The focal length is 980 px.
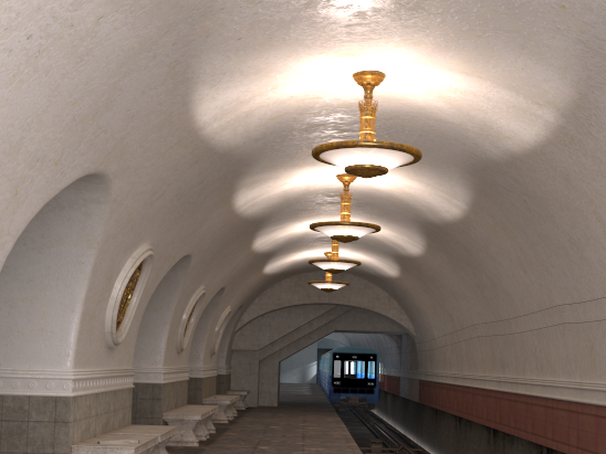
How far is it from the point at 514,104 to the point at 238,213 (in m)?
6.28

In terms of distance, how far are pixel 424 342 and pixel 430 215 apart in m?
12.0

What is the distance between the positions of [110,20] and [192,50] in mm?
1338

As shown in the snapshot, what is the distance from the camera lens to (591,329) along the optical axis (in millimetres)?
11149

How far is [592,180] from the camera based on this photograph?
905 centimetres

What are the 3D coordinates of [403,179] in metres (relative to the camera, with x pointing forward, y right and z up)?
(13.56, 1.38, 0.65)

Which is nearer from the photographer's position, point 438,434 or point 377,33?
point 377,33

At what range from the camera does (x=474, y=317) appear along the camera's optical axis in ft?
59.5

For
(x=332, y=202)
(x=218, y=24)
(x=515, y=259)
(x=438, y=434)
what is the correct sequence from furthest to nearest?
(x=438, y=434)
(x=332, y=202)
(x=515, y=259)
(x=218, y=24)

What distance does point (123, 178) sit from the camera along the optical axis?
8.69 meters

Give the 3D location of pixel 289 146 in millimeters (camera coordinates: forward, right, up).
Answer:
(11578, -158, 939)

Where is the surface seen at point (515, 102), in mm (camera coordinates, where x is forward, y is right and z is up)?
(8759, 1899, 1111)

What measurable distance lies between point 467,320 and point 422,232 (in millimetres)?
3100

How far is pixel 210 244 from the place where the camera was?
14.9m

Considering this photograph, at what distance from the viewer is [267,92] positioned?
9.12 m

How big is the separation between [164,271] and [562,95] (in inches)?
259

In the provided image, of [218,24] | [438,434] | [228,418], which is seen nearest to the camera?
[218,24]

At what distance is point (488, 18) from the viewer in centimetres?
728

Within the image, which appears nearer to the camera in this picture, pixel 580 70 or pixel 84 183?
pixel 580 70

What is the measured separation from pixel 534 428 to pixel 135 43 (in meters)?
9.64

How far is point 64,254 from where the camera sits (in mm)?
9257

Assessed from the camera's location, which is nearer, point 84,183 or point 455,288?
point 84,183

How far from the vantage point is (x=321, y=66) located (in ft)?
28.7
